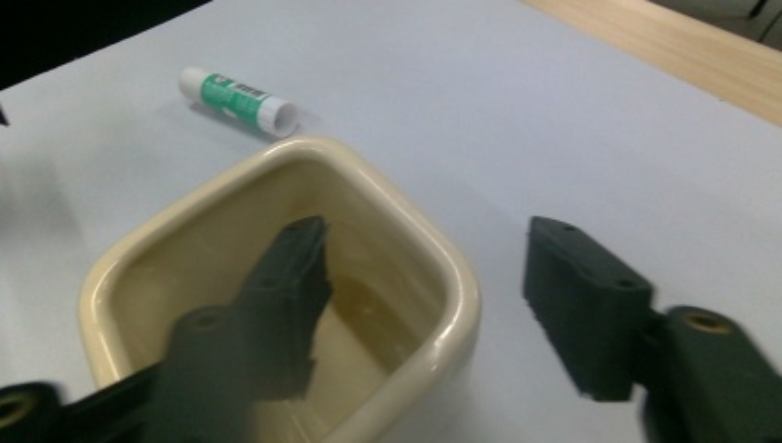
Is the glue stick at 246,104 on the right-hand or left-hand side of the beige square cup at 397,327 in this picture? Left
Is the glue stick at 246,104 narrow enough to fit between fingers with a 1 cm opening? No
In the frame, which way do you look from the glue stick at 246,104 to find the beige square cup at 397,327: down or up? Down
